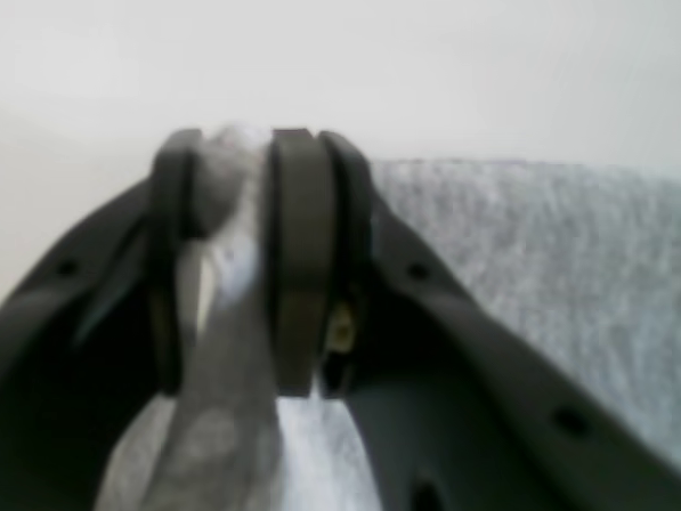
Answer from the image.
Distance (the spot at pixel (87, 261), the spot at pixel (242, 95)) (inches) = 3.3
depth of the spot at pixel (335, 33) (inches) = 6.1
depth reading for the spot at pixel (363, 53) (inches) = 6.1
est. distance the spot at pixel (363, 53) to the spot at pixel (154, 0) (inches) = 2.2
further back: the spot at pixel (87, 261) or the spot at pixel (621, 54) = spot at pixel (621, 54)
sensor-to-spot at pixel (154, 0) distance (inches) = 6.0
the spot at pixel (242, 95) depth (from camera) (inches) = 6.1
Euclidean the spot at pixel (335, 33)–the spot at pixel (621, 54) (inches) = 2.7
